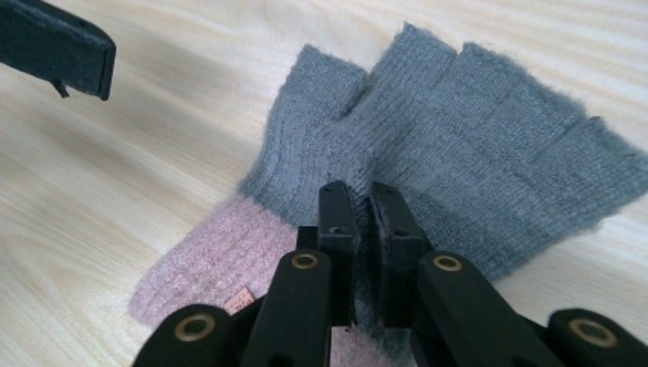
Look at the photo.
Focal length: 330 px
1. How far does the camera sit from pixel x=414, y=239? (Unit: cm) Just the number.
6.6
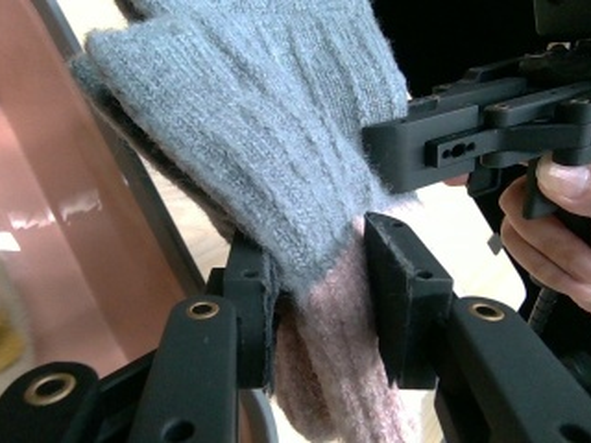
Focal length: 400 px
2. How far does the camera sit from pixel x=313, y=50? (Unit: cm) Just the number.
11.4
